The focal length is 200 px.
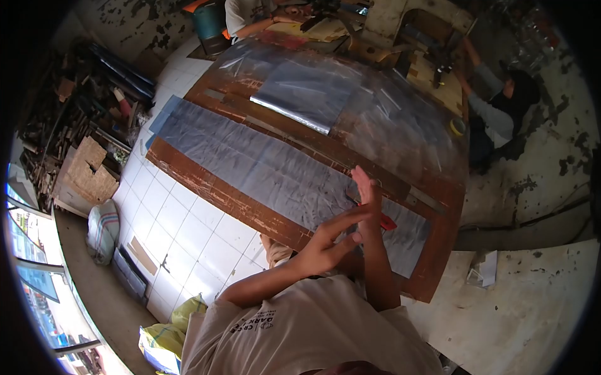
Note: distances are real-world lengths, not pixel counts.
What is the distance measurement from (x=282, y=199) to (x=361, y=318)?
0.404 m

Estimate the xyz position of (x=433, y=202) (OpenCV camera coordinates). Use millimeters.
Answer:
(463, 51, 566)

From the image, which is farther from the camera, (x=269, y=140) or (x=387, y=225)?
(x=269, y=140)

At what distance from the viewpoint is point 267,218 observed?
1.892ft

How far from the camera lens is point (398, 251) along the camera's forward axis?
0.524 meters

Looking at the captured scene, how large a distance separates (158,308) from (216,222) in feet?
4.870

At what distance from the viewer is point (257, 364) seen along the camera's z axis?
153mm

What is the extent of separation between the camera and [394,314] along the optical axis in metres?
0.322

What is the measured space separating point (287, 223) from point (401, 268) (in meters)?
0.383

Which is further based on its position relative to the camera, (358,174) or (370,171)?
(370,171)

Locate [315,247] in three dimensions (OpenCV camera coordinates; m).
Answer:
(0.023, 0.093, 0.293)

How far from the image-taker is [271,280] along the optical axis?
0.332 m

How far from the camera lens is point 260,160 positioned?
0.602 meters

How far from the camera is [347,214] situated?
1.008 ft

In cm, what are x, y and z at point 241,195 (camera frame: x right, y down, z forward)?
(-18.8, 2.6, 59.8)

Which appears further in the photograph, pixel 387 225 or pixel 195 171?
pixel 195 171

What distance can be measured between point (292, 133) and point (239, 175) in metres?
0.222

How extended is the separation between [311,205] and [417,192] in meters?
0.358

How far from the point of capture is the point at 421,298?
0.488m

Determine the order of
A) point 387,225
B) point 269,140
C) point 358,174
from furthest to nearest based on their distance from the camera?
point 269,140 > point 387,225 > point 358,174

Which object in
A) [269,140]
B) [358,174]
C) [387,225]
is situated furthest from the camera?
[269,140]

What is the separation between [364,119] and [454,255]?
0.824 m

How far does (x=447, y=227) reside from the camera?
0.542 metres
